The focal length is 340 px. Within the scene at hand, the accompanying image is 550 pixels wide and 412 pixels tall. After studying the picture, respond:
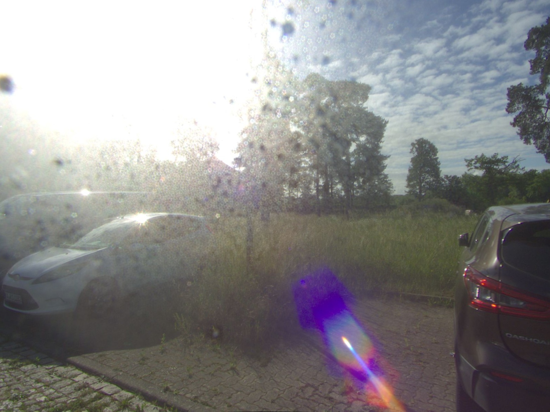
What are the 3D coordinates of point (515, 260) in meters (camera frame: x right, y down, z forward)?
(1.50, 0.33, 2.14)

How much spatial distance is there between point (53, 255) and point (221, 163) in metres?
59.4

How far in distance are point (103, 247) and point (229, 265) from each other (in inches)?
77.9

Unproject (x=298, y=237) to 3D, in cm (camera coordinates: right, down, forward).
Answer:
(39, 51, 574)

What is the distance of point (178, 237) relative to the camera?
6.46 m

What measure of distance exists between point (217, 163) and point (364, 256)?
58.2 metres

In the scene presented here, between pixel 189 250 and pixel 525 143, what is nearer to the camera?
pixel 189 250

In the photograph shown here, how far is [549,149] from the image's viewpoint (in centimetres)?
3751

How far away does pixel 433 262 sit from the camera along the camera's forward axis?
672 centimetres

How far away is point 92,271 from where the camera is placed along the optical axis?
4.87 m

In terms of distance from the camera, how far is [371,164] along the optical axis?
151 ft

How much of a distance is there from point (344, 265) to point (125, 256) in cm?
421

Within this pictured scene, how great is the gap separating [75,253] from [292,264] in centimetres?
332

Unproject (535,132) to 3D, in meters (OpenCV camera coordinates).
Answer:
(29.08, -7.95, 38.69)

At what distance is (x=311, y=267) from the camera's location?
5795 millimetres

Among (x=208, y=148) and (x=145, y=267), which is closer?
(x=145, y=267)

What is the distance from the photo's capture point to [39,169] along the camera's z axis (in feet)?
125

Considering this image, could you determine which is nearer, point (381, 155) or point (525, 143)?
point (525, 143)

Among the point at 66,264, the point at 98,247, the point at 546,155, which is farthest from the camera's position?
the point at 546,155

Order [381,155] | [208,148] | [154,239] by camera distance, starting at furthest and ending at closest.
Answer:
1. [208,148]
2. [381,155]
3. [154,239]

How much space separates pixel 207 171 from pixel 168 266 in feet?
187

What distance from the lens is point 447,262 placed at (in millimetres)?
6876

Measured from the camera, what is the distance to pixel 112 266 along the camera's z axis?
5116 millimetres
